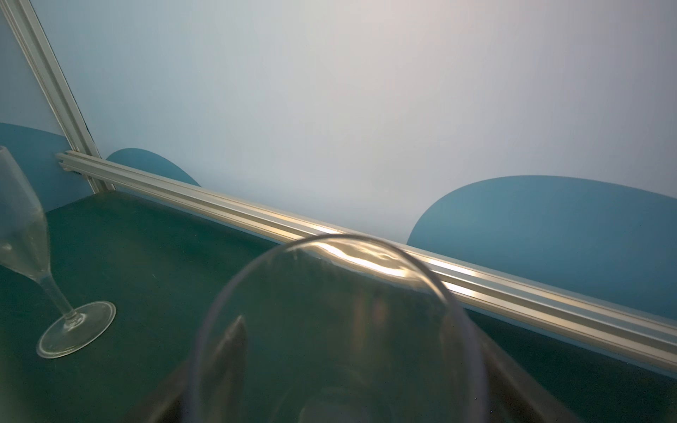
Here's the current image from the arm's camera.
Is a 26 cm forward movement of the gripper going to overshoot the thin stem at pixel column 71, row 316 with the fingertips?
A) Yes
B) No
A)

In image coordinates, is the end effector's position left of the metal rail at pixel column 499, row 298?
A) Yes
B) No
A)

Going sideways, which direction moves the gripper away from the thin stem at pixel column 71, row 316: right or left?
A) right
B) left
A)

